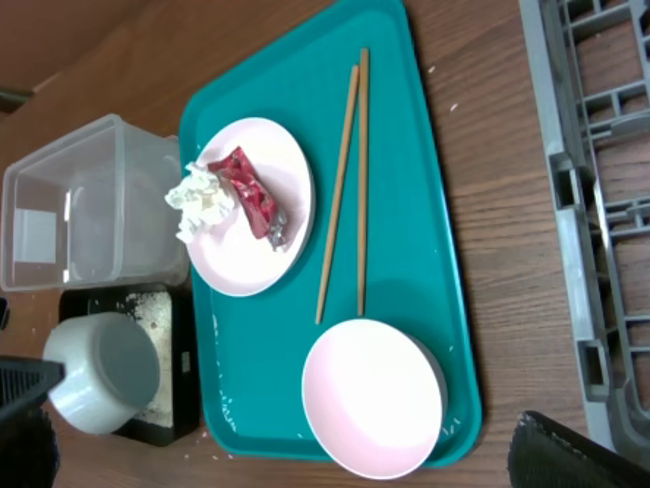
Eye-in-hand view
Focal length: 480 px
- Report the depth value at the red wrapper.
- 50.8 centimetres.
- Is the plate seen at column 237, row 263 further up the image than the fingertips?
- Yes.
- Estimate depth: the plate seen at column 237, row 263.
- 51.6 centimetres.
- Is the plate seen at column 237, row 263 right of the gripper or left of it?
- Left.
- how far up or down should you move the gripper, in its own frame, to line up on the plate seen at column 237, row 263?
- 14.4 centimetres down.
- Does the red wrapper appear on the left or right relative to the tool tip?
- Left.
